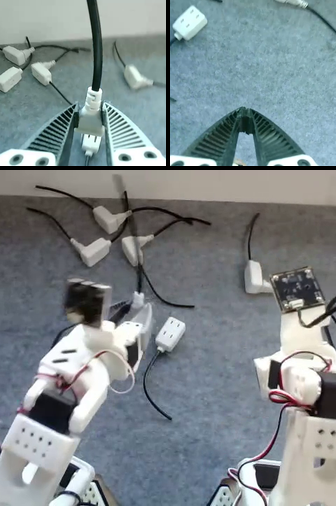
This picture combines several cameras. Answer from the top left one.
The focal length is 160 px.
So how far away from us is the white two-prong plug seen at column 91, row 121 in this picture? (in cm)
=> 13.6 centimetres
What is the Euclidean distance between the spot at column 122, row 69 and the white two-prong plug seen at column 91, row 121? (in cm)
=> 30.2 centimetres
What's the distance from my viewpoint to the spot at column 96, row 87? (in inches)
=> 5.0 inches
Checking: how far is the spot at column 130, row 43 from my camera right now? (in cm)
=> 49.4 centimetres
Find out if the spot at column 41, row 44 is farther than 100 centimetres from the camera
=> No
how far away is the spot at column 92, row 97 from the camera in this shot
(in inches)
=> 5.0 inches
